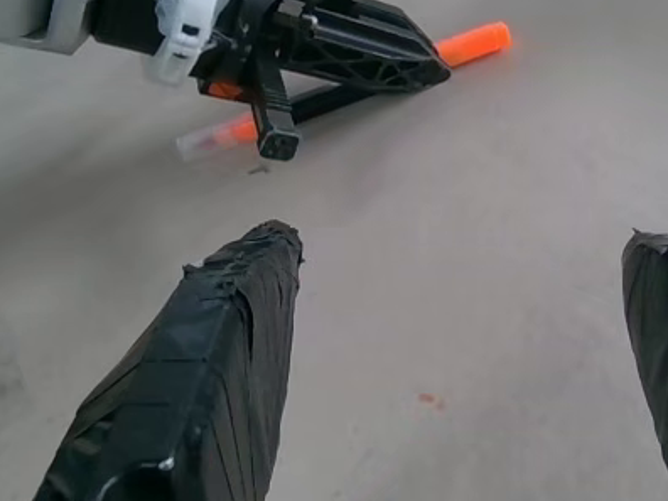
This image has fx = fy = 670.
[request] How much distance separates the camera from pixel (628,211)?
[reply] 20.5 cm
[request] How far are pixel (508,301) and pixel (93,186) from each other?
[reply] 17.2 cm
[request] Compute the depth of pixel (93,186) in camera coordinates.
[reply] 27.4 cm
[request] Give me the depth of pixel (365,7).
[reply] 23.7 cm
